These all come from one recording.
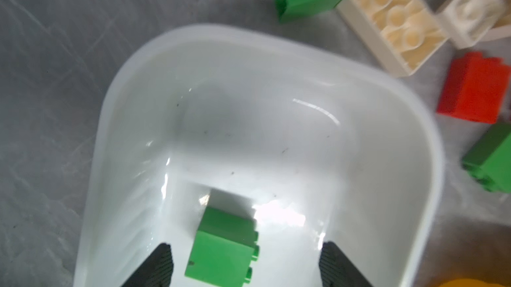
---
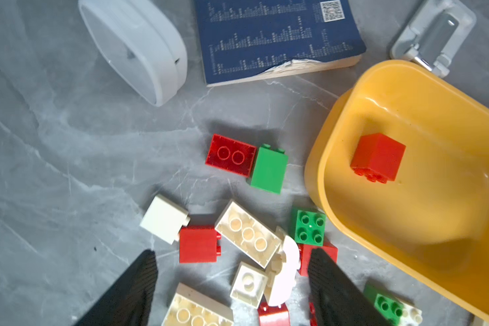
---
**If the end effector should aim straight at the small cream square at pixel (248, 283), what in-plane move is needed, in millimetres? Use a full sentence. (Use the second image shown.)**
Pointing the fingers straight at the small cream square at pixel (248, 283) calls for a shift of 14 mm to the right and 156 mm down.

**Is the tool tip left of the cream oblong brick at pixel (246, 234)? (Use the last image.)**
Yes.

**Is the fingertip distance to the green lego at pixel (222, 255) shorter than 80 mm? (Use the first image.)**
Yes.

